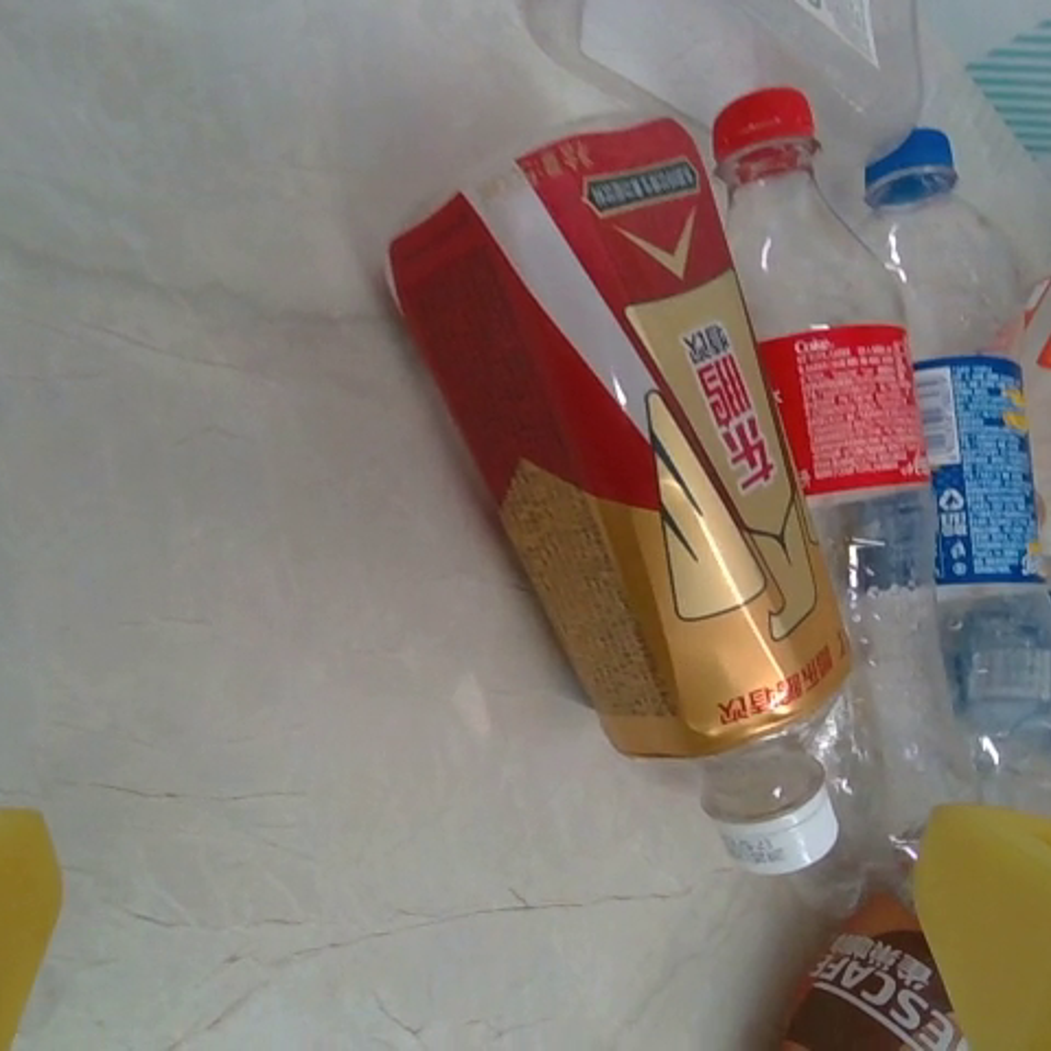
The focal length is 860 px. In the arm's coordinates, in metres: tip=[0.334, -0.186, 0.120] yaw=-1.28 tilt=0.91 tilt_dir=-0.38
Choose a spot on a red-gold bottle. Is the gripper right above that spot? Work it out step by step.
Red-gold bottle: pixel (644, 460)
Spot straight below the gripper: (170, 791)
Error right in the picture ≈ 0.072 m
Error up in the picture ≈ 0.065 m
Picture right, in the arm's axes = (cos(yaw), sin(yaw)) = (cos(-1.28), sin(-1.28)) = (0.287, -0.958)
Picture up, in the arm's axes = (-sin(yaw), cos(yaw)) = (0.958, 0.287)
Move = error right × picture right + error up × picture up = 0.072 × (0.287, -0.958) + 0.065 × (0.958, 0.287) = (0.083, -0.050) m
Target = tip + move = (0.334, -0.186) + (0.083, -0.050) = (0.417, -0.236) m
Length of the move = √(0.083² + (-0.050)²) = 0.097 m
Lined up (within 0.02 m)? 0.097 ≥ 0.02, so no
